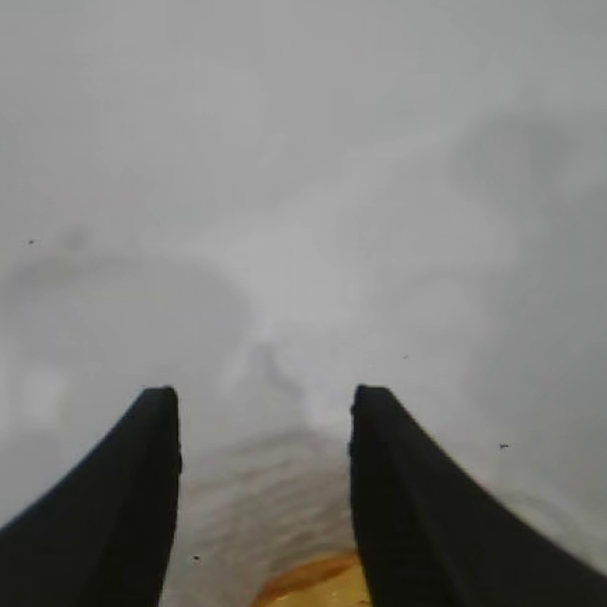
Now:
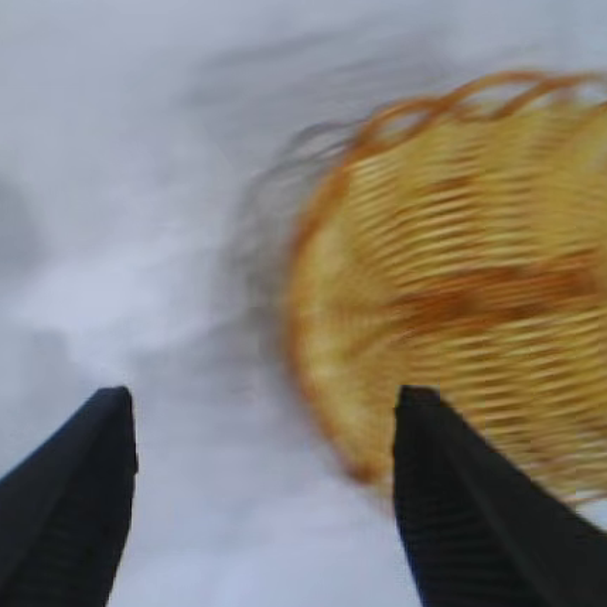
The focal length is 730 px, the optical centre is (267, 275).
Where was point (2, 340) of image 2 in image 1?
out of view
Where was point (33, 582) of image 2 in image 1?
on the gripper
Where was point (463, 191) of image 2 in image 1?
out of view
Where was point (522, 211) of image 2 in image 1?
out of view
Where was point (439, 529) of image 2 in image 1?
on the gripper
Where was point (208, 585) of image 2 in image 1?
out of view
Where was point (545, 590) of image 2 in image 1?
on the gripper
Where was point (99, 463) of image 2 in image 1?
on the gripper
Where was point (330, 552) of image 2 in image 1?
out of view
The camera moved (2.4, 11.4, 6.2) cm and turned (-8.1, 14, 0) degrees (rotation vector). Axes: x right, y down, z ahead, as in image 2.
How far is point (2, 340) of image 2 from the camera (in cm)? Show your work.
Same point in image 1: out of view, so can't triangulate
Estimated depth ~ 19.2 cm
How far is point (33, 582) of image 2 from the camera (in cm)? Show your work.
Same point in image 1: it moves with the camera, so can't triangulate
Estimated depth ~ 7.3 cm
